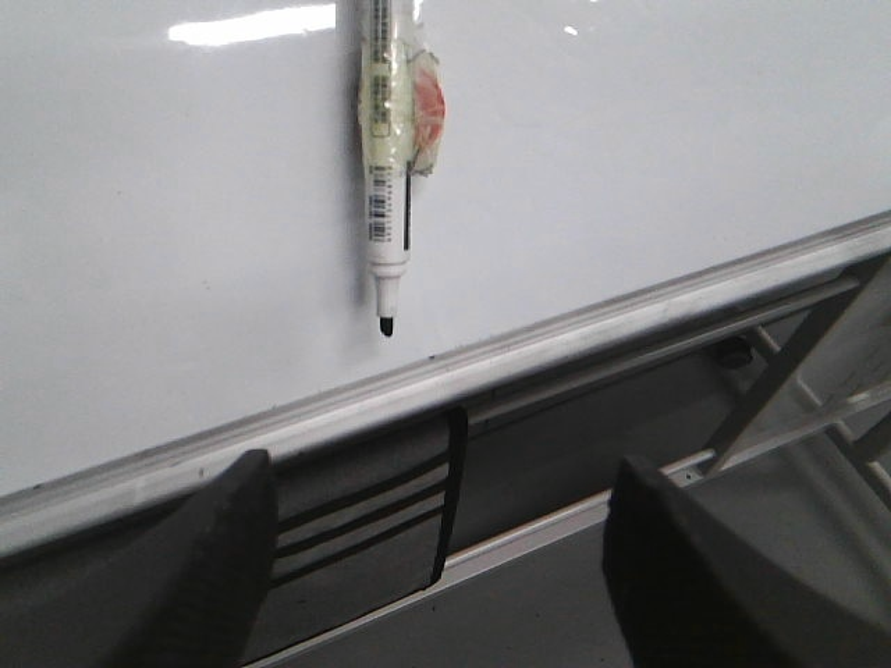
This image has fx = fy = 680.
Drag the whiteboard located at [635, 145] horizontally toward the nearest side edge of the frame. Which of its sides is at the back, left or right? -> left
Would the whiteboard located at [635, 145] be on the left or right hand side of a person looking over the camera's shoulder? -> right
